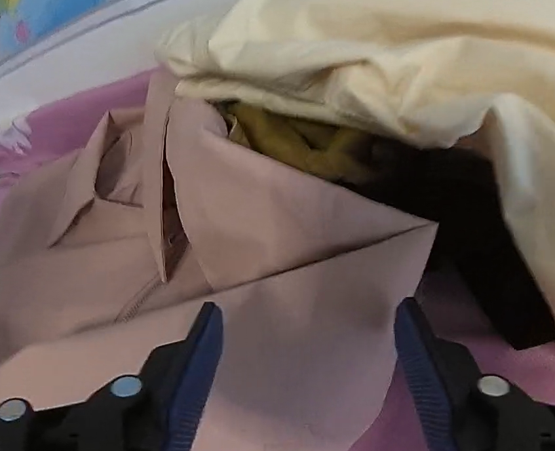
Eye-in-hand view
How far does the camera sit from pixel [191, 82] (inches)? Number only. 9.0
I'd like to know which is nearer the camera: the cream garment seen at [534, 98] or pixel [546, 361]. cream garment seen at [534, 98]
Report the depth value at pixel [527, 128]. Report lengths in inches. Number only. 4.4
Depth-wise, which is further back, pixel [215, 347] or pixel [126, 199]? pixel [126, 199]
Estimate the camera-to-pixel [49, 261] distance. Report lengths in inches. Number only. 12.2
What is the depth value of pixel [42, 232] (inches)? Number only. 13.7
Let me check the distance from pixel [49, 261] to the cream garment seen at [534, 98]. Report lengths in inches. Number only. 14.1
